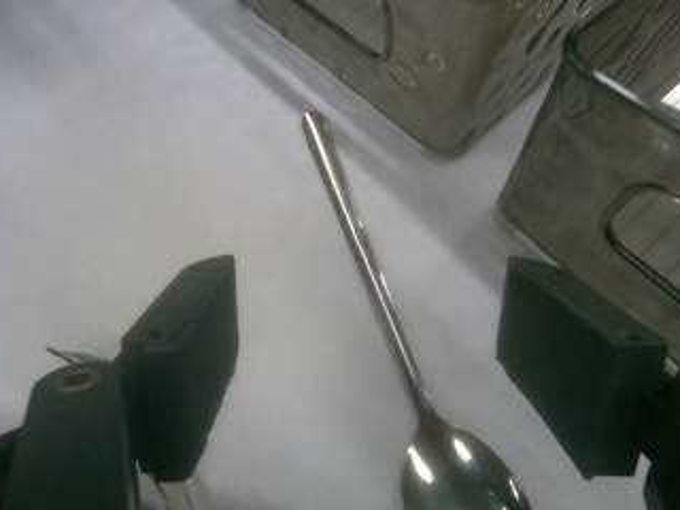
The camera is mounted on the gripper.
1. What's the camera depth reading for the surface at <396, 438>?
Roughly 0.151 metres
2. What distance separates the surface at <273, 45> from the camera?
Roughly 0.222 metres
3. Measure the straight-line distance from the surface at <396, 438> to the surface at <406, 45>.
Roughly 0.130 metres
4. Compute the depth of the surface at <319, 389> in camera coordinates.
Roughly 0.159 metres
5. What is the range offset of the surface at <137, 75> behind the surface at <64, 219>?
Roughly 0.030 metres
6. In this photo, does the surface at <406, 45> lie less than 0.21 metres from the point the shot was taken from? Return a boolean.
True
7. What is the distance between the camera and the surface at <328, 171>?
Roughly 0.192 metres
